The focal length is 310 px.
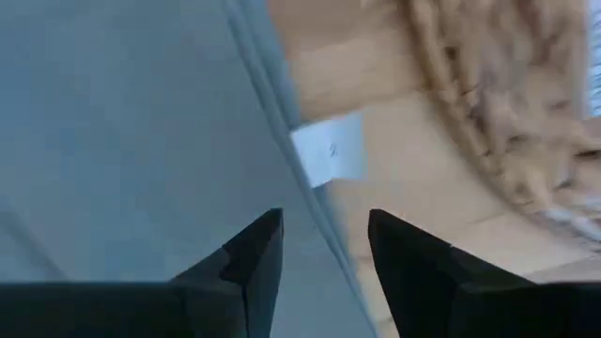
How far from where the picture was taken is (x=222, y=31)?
11.1 centimetres

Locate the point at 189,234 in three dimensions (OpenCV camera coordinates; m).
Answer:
(-0.049, 0.027, 0.130)

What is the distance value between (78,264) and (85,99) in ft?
0.228

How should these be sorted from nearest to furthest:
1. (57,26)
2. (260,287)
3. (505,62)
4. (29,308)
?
(29,308), (260,287), (57,26), (505,62)

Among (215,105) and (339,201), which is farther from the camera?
(339,201)

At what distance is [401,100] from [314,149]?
42mm

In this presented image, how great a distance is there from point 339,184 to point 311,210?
0.056 feet

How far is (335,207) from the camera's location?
0.138m

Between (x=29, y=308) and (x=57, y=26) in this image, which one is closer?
(x=29, y=308)

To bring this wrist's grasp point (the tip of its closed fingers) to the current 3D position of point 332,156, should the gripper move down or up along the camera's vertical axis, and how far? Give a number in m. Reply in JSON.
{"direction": "up", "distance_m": 0.026}

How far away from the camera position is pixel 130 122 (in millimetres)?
114

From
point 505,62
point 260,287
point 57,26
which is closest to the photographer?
point 260,287

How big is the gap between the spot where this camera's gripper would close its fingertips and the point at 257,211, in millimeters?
36

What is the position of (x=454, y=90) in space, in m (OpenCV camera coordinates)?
(0.062, -0.033, 0.124)

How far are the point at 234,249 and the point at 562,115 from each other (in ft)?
0.498

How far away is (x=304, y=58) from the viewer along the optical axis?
11.9 centimetres

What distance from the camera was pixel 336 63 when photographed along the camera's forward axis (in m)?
0.122

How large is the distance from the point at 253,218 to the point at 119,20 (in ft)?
0.289

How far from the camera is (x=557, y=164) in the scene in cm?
14.1

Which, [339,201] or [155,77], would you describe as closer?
[155,77]

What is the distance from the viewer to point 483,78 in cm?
12.4

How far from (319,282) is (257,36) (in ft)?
0.367

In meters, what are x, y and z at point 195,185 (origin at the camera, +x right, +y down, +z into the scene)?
(-0.044, 0.005, 0.124)

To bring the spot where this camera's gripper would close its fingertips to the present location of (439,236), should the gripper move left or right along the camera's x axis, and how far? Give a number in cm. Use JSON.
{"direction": "right", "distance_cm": 5.6}

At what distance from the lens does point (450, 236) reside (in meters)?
0.147

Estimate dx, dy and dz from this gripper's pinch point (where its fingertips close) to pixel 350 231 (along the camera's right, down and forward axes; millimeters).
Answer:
(12, 9, 32)

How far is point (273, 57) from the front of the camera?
0.117 metres
